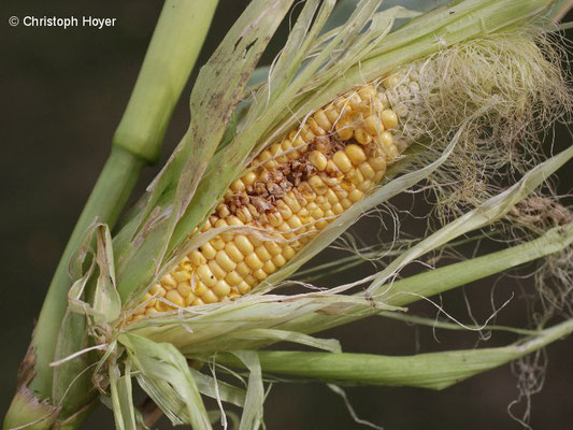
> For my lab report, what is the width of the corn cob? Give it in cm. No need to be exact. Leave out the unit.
4
